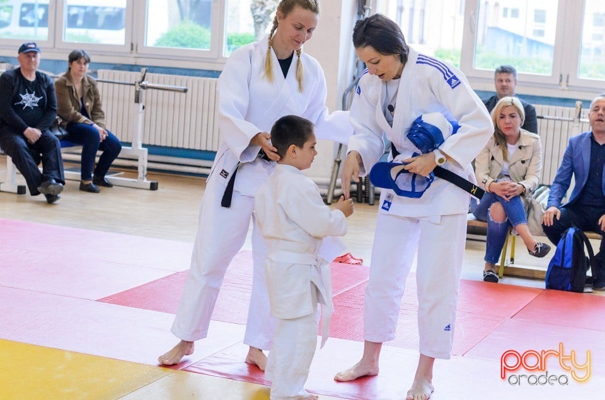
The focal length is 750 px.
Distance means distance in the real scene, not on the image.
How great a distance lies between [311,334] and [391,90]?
87 cm

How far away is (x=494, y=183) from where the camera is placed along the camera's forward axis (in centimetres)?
463

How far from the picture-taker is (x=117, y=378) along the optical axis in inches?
98.8

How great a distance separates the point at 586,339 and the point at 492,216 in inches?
57.1

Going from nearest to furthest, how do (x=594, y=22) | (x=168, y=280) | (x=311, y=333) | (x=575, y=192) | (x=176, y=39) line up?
(x=311, y=333), (x=168, y=280), (x=575, y=192), (x=594, y=22), (x=176, y=39)

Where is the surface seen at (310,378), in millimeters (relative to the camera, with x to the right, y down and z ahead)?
(28, 626, 2615)

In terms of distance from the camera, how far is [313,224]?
7.57ft

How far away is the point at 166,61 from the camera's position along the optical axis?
319 inches

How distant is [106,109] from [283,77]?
5929 mm

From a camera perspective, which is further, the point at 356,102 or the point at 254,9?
the point at 254,9

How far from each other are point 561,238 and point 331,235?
257cm

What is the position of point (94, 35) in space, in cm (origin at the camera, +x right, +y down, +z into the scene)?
(-234, -185, 842)

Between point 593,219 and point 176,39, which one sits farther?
point 176,39

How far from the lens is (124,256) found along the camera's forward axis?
446cm

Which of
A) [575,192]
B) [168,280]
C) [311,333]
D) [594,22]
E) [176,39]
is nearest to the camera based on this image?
[311,333]

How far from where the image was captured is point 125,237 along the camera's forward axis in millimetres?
5004

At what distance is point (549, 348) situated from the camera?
3168 mm

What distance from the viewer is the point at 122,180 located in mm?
7289

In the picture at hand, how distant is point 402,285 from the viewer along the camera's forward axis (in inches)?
104

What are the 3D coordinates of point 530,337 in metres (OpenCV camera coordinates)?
(1.01, 0.61, 3.32)

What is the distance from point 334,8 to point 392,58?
480cm

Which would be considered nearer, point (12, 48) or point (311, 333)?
point (311, 333)

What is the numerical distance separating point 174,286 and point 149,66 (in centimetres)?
485
